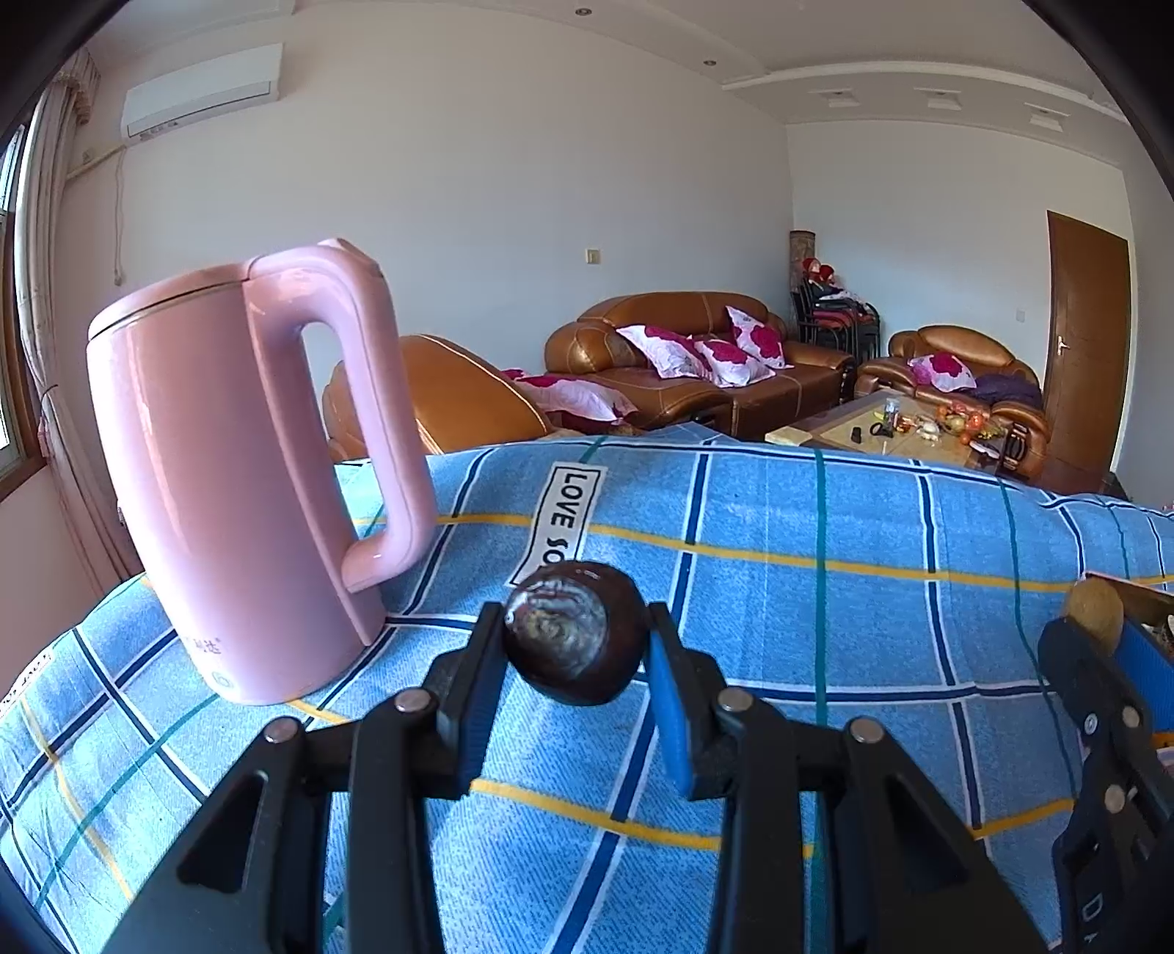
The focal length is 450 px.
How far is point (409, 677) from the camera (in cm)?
20.7
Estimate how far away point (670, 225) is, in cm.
260.2
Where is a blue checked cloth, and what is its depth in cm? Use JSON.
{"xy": [841, 584], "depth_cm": 21.7}
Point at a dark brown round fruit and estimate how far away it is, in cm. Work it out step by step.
Position in the image: (577, 621)
Edge pixels: (505, 633), (648, 633)
Size in the image = 648 - 505 = 143 px
Real size ≈ 3.5 cm
Depth = focal length * real size / size in the image = 450 * 3.5 / 143 = 11.0 cm
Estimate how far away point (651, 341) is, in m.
2.103
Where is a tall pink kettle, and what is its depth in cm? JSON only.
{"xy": [263, 574], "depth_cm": 17.3}
